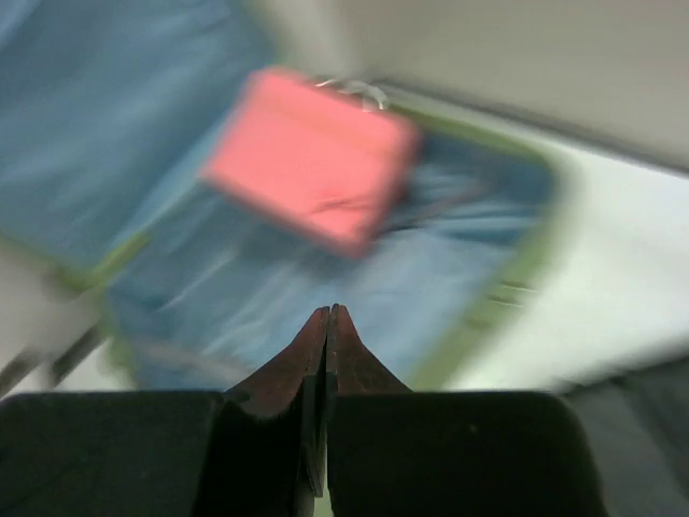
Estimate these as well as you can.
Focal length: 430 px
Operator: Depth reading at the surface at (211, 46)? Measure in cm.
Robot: 55.1 cm.
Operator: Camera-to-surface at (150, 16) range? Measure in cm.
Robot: 49.0 cm.
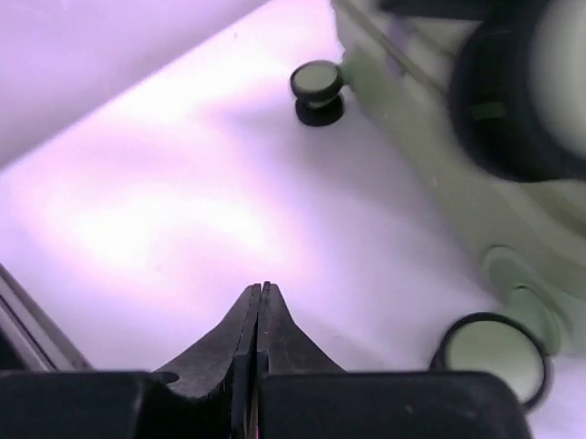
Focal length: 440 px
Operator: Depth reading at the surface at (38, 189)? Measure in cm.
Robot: 49.9 cm.
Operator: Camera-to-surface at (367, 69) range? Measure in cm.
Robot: 41.4 cm.
